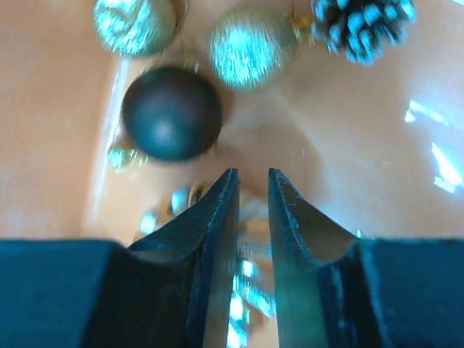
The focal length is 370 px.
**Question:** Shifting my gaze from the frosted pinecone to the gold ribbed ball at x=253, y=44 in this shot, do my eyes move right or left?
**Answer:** left

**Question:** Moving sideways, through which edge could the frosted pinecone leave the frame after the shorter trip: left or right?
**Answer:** right

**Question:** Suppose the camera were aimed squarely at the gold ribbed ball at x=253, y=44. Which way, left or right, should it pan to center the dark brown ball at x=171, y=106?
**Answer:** left

